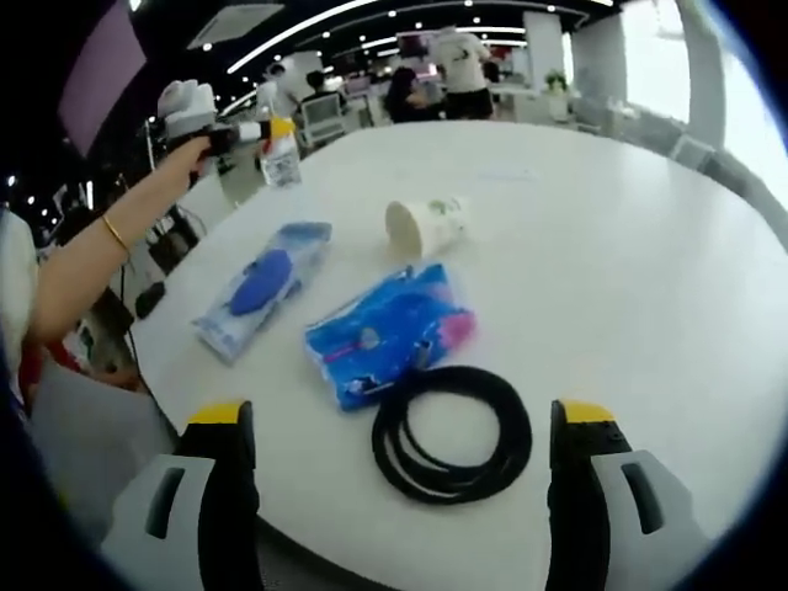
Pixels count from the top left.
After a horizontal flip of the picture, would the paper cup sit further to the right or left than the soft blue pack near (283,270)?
left

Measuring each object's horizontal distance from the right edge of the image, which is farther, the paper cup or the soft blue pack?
the soft blue pack

